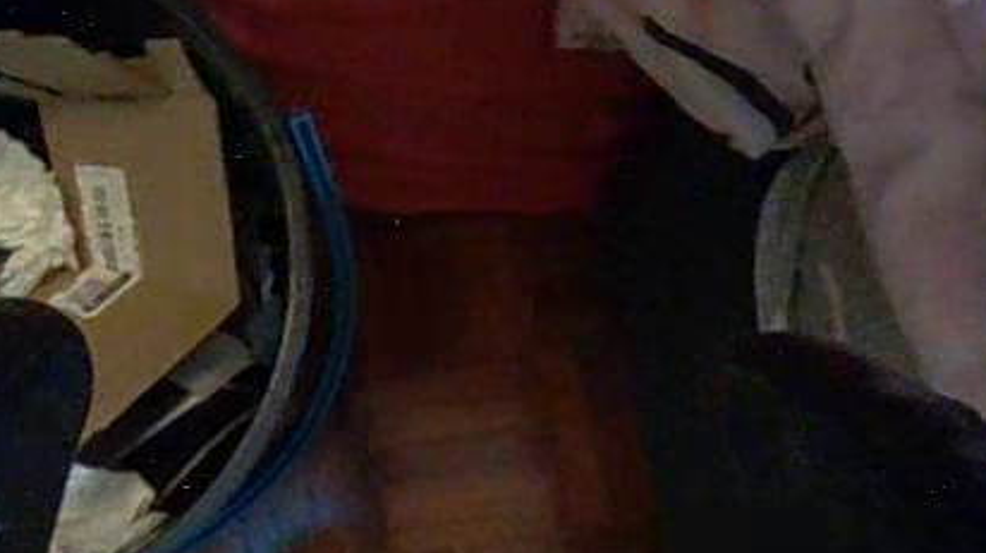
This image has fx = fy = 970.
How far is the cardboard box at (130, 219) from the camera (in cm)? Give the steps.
Physical size ~ 14.9 cm
Opposite edges: (83, 51), (171, 367)
Size in the image = sqrt((171 - 83)**2 + (367 - 51)**2) = 328 px
Distance = focal length * physical size / size in the image = 970 * 14.9 / 328 = 44.1 cm
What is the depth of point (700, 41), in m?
0.370
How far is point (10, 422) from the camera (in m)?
0.082
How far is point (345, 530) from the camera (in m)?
0.654
